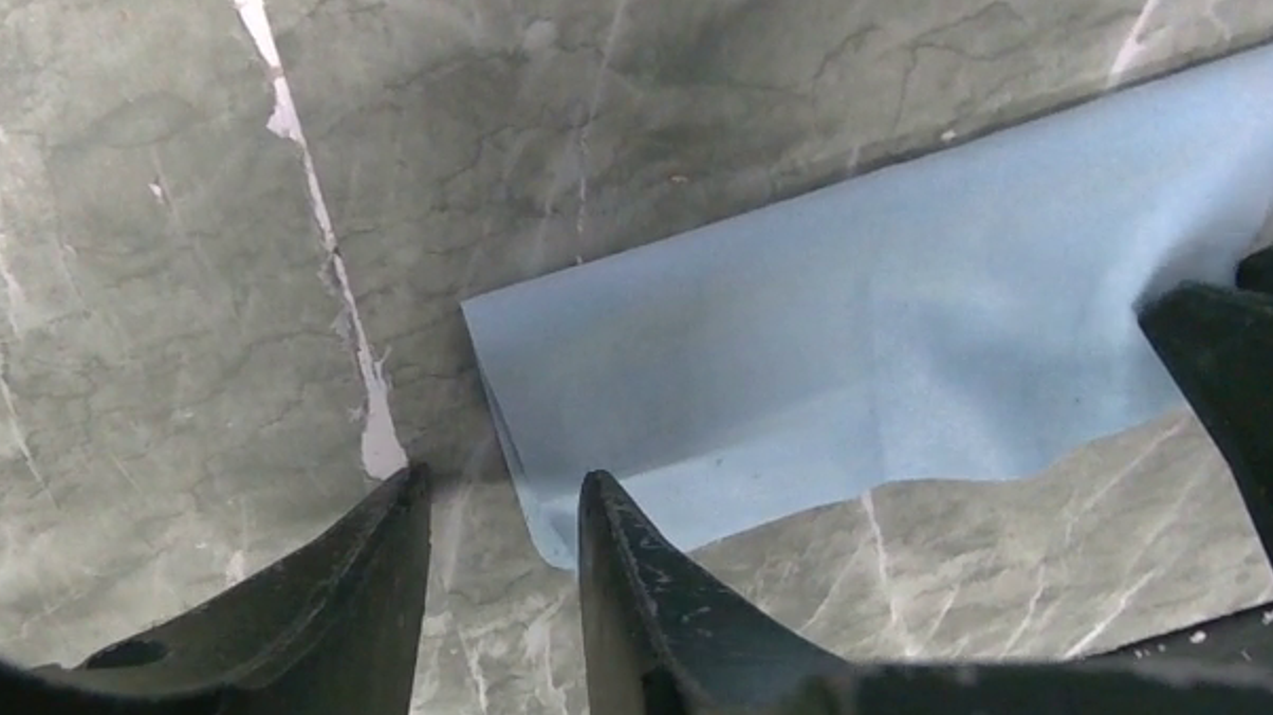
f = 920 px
Q: How long is the light blue cloth at column 874, row 335, measured along its longest visible side?
A: 5 inches
Q: Give me the range from the camera to the light blue cloth at column 874, row 335.
A: 6 inches
